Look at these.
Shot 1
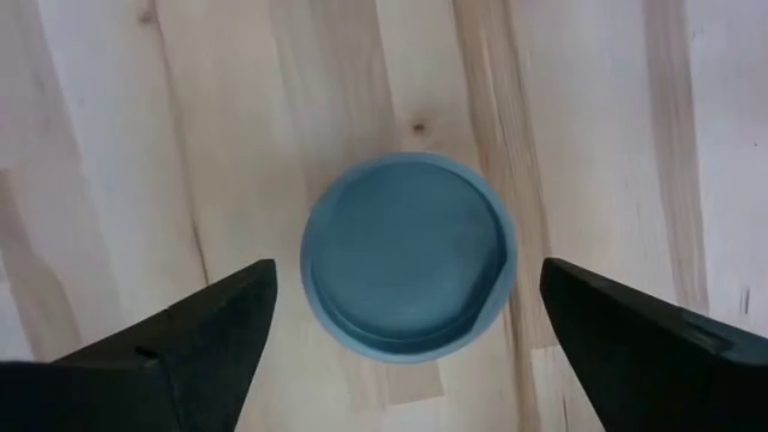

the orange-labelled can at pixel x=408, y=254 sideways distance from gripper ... Left 2 millimetres
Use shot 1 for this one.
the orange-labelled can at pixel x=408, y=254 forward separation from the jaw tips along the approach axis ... 9 millimetres
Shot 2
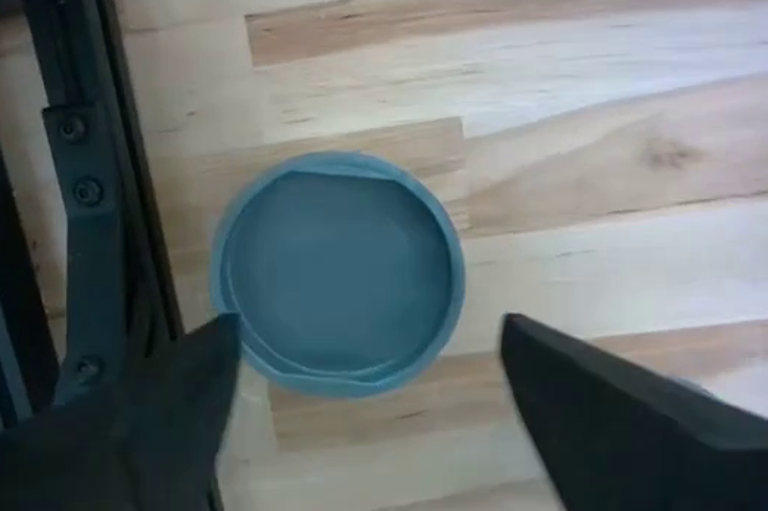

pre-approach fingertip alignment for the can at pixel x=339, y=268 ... Left 7 millimetres / up 8 millimetres
